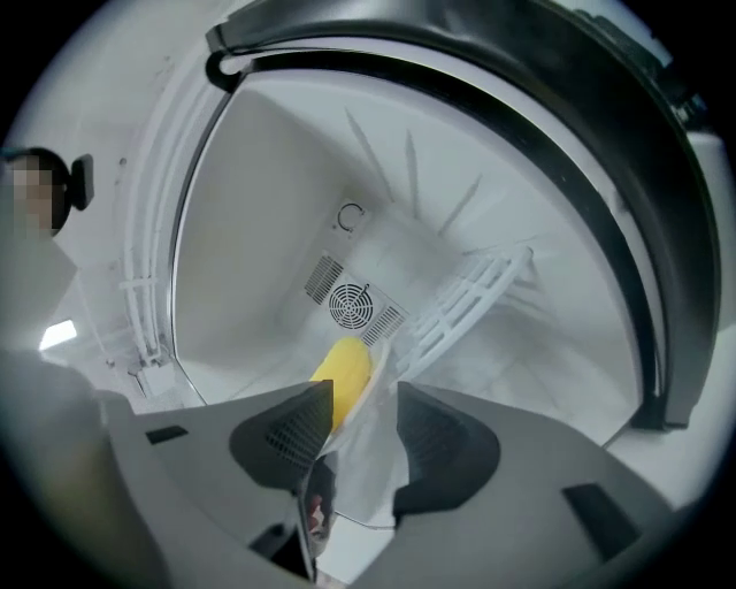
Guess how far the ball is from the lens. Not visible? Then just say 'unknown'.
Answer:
unknown
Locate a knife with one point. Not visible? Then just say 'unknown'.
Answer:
unknown
